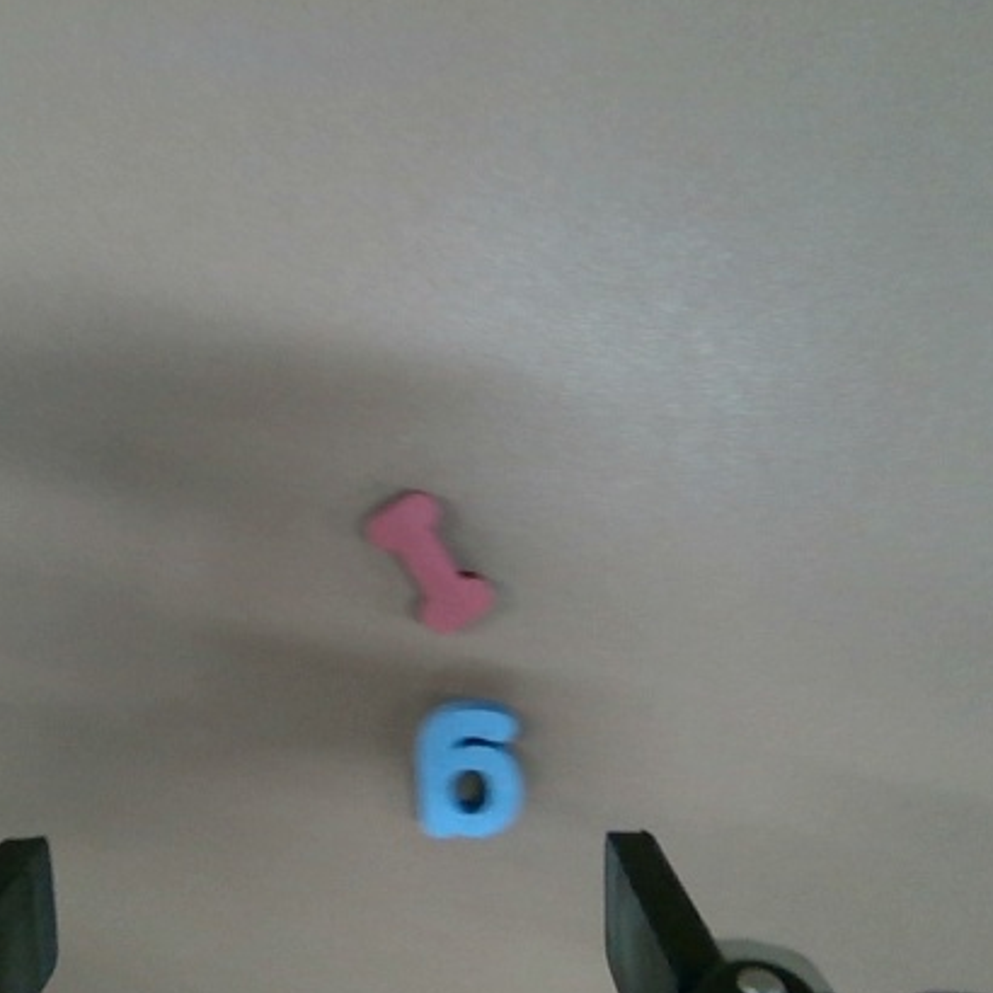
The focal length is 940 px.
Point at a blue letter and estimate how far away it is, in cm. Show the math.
Location: (471, 776)
Edges: (471, 701), (471, 836)
Apparent span = 836 - 701 = 135 px
Actual span: about 3.4 cm
Distance from the camera = focal length * actual span / apparent span = 940 * 3.4 / 135 = 23.7 cm
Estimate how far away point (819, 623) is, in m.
0.224
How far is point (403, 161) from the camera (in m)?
0.212
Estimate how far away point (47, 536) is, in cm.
22.6
